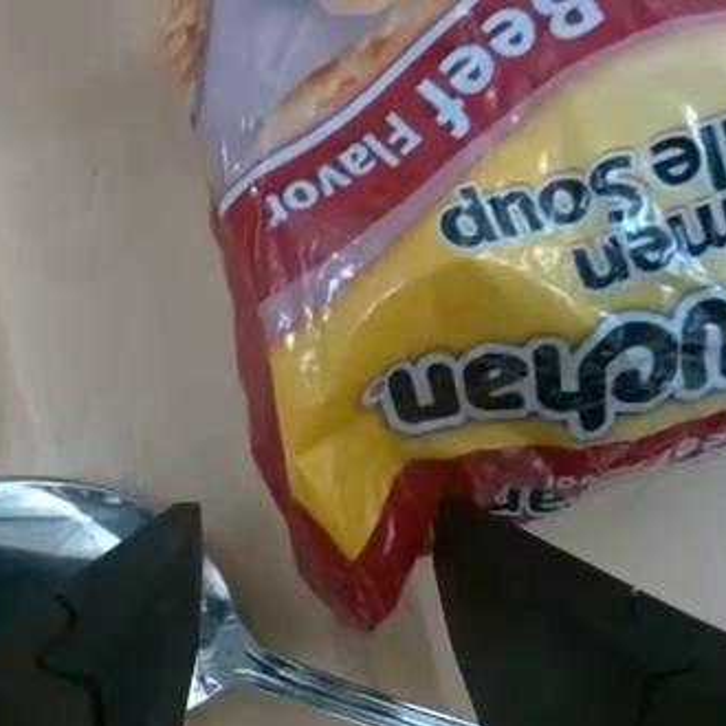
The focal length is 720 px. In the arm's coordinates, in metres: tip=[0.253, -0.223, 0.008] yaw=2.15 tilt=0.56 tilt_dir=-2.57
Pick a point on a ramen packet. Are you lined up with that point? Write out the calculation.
Ramen packet: at (590, 287)
Spot straight below the gripper: (329, 527)
Error right in the image ~ 0.033 m
Error up in the image ~ 0.031 m
Image right, in the arm's axes = (cos(yaw), sin(yaw)) = (cos(2.15), sin(2.15)) = (-0.547, 0.837)
Image up, in the arm's axes = (-sin(yaw), cos(yaw)) = (-0.837, -0.547)
Move = error right * image right + error up * image up = 0.033 * (-0.547, 0.837) + 0.031 * (-0.837, -0.547) = (-0.044, 0.011) m
New position = tip + move = (0.253, -0.223) + (-0.044, 0.011) = (0.209, -0.212) m
Distance to move = sqrt((-0.044)**2 + 0.011**2) = 0.045 m
Lined up (within 0.02 m)? 0.045 >= 0.02, so no
